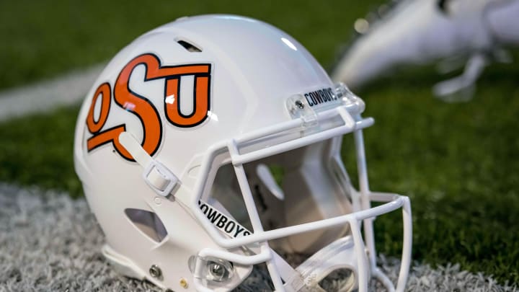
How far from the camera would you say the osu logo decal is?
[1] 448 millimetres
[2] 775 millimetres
2
